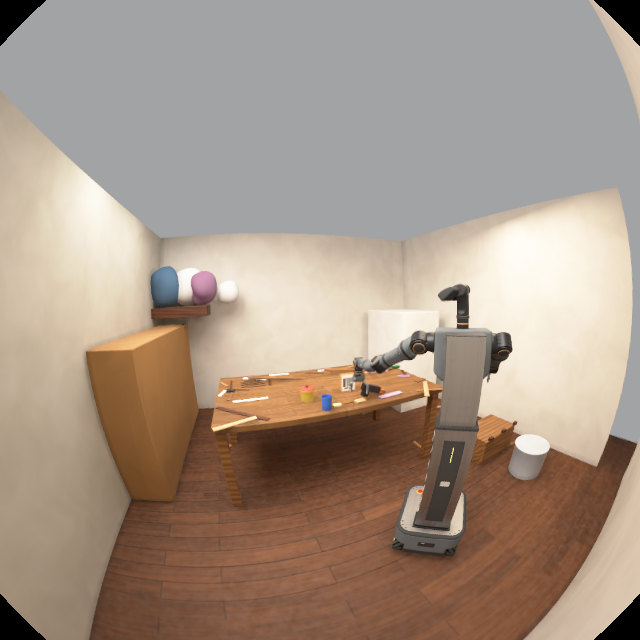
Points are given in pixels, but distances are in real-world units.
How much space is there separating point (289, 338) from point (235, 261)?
132.2 cm

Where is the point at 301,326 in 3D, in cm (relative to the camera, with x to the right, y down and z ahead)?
(-26.5, 9.3, 363.3)

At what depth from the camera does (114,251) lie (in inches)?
63.42

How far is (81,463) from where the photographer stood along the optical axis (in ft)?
2.79

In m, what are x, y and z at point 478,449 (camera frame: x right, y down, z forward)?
(1.419, 1.160, 1.756)

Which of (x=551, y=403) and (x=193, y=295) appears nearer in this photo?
(x=551, y=403)

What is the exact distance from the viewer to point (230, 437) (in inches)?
92.82

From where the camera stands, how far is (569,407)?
1.46 metres

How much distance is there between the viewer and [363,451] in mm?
2257

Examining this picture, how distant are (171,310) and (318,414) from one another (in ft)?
7.20

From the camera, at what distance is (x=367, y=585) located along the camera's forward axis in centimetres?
81.1

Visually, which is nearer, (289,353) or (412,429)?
(412,429)

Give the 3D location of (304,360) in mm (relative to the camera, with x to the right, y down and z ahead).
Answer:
(-227, 594, 3684)

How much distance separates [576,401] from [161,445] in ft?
11.77

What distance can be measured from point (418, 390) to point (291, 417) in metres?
1.02

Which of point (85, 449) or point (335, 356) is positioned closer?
point (85, 449)

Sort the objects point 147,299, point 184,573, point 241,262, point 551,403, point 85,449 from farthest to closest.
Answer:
point 241,262 → point 147,299 → point 551,403 → point 85,449 → point 184,573

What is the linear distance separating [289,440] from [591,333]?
319.2 cm

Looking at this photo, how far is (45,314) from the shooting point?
77.1cm

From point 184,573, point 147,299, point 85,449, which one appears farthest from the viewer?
point 147,299

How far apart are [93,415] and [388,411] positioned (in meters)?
3.19

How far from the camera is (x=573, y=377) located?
1458 millimetres

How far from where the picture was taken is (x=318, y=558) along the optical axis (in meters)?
1.04
